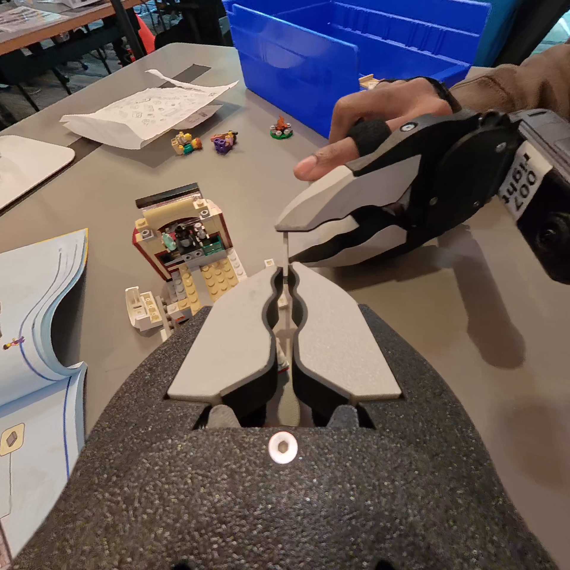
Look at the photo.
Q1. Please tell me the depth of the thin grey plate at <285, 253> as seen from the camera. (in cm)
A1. Maybe 15.3 cm.

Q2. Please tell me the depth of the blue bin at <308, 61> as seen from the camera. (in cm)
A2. Maybe 27.8 cm.

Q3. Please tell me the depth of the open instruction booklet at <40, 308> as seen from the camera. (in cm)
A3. Maybe 16.4 cm.

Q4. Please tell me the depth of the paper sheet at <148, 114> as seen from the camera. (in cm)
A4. Maybe 32.8 cm.

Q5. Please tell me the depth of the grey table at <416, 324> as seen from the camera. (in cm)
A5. Maybe 18.6 cm.

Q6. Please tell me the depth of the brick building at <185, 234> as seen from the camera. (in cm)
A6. Maybe 17.4 cm.

